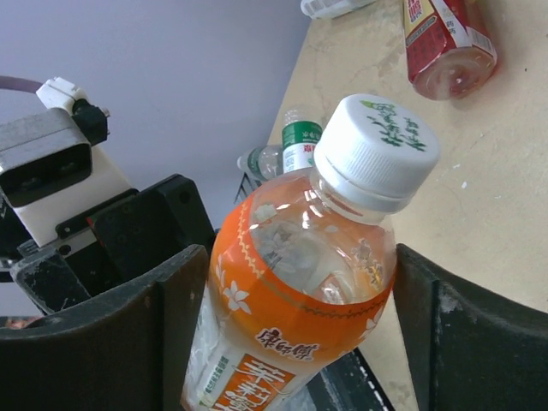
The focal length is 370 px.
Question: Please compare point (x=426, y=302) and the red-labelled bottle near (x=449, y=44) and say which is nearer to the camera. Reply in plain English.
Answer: Of point (x=426, y=302) and the red-labelled bottle near (x=449, y=44), nearest the camera position is point (x=426, y=302).

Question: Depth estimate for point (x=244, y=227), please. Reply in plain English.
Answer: From the lens, point (x=244, y=227) is about 11.4 cm away.

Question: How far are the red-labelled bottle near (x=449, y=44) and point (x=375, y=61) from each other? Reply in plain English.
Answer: The distance separating the red-labelled bottle near (x=449, y=44) and point (x=375, y=61) is roughly 20.2 cm.

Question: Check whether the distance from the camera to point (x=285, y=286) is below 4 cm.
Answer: no

